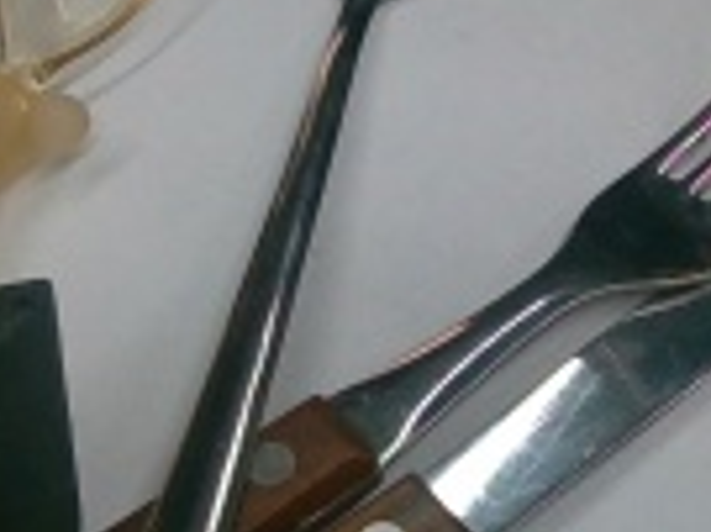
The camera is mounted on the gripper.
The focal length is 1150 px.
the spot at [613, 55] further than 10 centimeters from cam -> Yep.
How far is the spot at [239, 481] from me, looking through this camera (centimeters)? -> Around 13.3 centimeters.
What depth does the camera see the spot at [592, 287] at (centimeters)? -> Close to 15.5 centimeters.
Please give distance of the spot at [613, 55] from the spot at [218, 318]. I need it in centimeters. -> It comes to 8.1 centimeters.
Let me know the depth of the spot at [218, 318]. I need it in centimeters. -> Approximately 16.0 centimeters.
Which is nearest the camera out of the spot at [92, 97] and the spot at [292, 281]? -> Pretty sure it's the spot at [292, 281].
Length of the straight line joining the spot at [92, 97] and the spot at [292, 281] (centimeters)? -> It comes to 5.3 centimeters.
